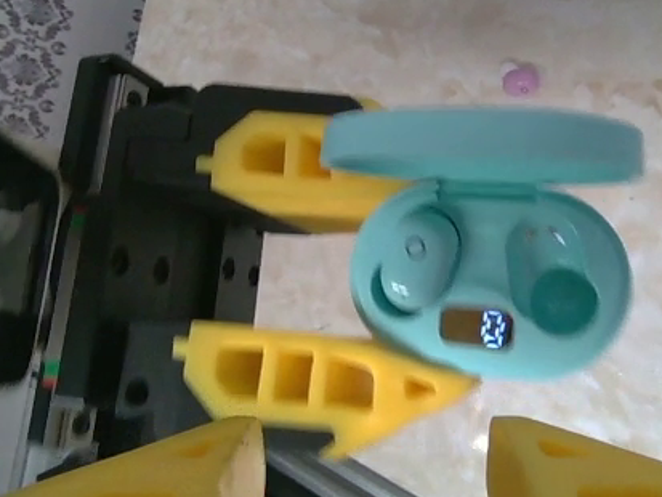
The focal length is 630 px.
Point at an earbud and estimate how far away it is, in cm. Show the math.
Pixel: (420, 262)
Opposite edges: (409, 311), (430, 210)
Apparent span = sqrt((430 - 409)**2 + (311 - 210)**2) = 103 px
True span ~ 2.2 cm
Depth = focal length * true span / apparent span = 630 * 2.2 / 103 = 13.5 cm
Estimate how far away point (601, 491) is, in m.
0.070
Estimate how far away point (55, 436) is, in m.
0.140
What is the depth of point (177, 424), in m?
0.134
